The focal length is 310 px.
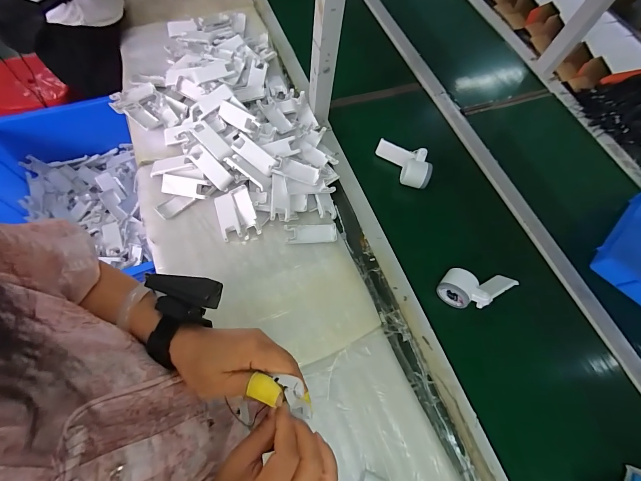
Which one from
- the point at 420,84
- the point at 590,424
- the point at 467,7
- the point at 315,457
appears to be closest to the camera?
the point at 315,457

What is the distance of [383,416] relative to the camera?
0.514m

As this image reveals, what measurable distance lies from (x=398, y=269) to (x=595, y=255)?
0.427 metres

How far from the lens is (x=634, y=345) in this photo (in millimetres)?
612

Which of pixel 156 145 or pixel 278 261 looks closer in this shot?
pixel 278 261

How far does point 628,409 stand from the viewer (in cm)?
57.5

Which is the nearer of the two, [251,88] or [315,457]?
[315,457]

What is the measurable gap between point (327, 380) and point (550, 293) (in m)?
0.500

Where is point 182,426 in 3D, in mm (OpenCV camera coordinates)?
(-125, 167, 280)

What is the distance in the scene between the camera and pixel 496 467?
0.514m

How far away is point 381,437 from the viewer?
50.3cm

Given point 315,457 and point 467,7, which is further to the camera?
point 467,7

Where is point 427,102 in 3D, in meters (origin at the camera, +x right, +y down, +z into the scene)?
(0.276, -0.357, 0.814)

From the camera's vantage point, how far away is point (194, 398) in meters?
0.305

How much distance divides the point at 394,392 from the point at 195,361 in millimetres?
375

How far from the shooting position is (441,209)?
0.764 meters

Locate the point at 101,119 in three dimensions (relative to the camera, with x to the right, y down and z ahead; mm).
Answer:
(-592, -327, 806)

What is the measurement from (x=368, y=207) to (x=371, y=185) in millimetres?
133

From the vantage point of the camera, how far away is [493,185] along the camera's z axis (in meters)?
0.745

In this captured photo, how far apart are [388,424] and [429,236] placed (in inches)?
16.65

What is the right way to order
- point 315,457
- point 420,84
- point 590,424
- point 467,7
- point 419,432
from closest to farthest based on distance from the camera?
point 315,457 → point 419,432 → point 590,424 → point 420,84 → point 467,7

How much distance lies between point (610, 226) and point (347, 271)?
0.637 metres

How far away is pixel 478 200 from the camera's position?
747 mm
